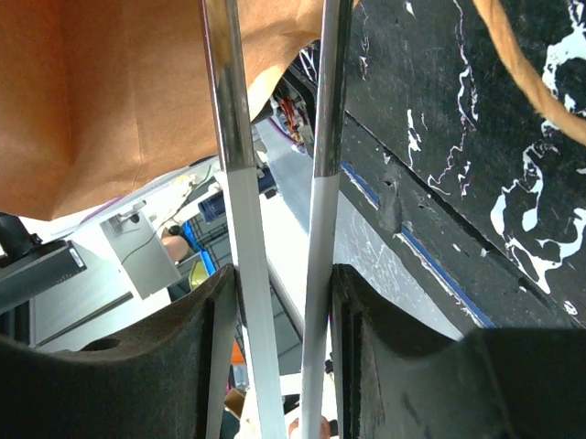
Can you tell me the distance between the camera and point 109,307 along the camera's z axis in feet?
11.054

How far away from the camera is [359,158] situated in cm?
32.6

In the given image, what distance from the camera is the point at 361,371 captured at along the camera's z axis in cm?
8.5

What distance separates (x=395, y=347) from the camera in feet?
0.218

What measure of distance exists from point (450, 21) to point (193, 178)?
4.469 feet

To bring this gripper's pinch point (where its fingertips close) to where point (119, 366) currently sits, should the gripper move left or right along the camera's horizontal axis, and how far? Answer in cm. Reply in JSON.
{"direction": "left", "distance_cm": 1.9}

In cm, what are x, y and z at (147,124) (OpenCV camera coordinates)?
(-7.8, -5.1, 21.7)

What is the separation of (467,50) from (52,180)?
213 mm

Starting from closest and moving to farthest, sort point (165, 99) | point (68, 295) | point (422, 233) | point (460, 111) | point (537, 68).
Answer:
point (537, 68) < point (460, 111) < point (165, 99) < point (422, 233) < point (68, 295)

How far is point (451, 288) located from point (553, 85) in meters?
0.176

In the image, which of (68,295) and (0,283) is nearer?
(0,283)

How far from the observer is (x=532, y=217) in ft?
0.510

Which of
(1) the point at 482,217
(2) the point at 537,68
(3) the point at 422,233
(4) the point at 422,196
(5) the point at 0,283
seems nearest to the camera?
(2) the point at 537,68

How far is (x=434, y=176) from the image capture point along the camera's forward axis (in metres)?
0.214

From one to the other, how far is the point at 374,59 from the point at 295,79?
0.582 ft

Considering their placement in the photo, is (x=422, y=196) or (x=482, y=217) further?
(x=422, y=196)

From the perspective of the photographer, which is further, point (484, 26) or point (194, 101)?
point (194, 101)

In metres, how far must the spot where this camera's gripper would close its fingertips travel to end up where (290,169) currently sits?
0.520

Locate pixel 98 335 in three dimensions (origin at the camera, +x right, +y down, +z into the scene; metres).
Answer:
(-1.591, 0.951, 3.283)

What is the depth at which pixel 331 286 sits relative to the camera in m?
0.133

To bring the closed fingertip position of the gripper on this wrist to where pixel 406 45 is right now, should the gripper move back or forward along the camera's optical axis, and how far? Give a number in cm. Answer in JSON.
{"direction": "forward", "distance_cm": 2.7}

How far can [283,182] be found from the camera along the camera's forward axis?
821mm

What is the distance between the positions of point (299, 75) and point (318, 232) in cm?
26.4

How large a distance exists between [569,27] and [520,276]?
0.126 metres

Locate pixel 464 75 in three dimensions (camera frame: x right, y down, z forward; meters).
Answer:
(0.066, -0.056, 0.151)

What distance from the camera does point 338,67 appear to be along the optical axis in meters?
0.121

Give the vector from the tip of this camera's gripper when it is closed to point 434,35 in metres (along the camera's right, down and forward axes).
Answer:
(0.059, -0.092, 0.006)
